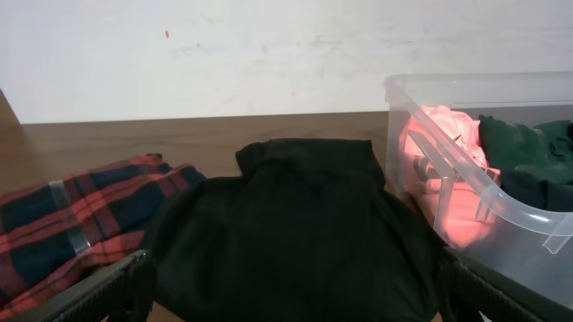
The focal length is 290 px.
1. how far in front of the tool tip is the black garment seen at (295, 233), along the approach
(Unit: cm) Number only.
13.7
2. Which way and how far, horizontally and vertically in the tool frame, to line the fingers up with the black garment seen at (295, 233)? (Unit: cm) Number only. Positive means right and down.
0.7, 10.3
